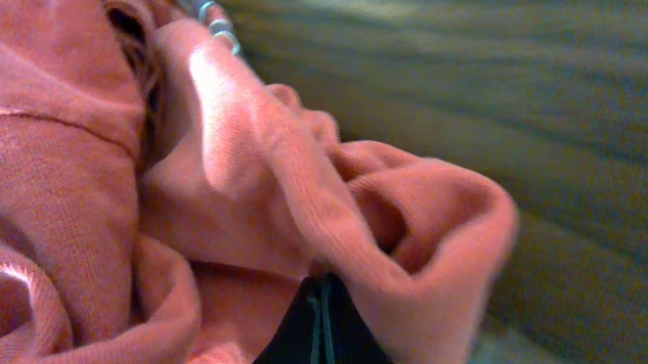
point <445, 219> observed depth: 9.5 cm.
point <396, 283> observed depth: 8.3 cm.
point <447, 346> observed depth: 8.9 cm.
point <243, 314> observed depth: 11.2 cm.
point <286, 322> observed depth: 6.7 cm.
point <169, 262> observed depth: 10.7 cm.
